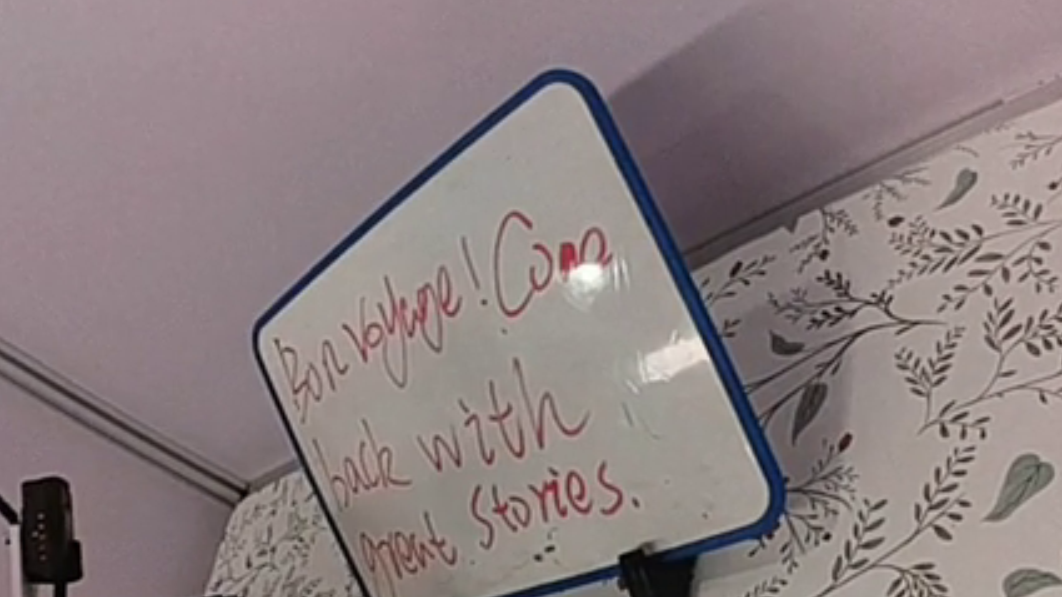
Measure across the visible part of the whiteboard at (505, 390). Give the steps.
True span ≈ 20.8 cm
Edge pixels: (406, 187), (597, 578)
Span in the image = sqrt((597 - 406)^2 + (578 - 187)^2) = 435 px
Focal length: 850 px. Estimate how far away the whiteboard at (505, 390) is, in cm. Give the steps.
Distance = focal length * true span / span in the image = 850 * 20.8 / 435 = 40.6 cm
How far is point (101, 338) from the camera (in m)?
0.751
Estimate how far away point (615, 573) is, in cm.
38.9
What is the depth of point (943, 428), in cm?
32.6
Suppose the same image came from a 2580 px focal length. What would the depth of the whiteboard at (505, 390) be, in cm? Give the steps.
Distance = focal length * true span / span in the image = 2580 * 20.8 / 435 = 123.4 cm
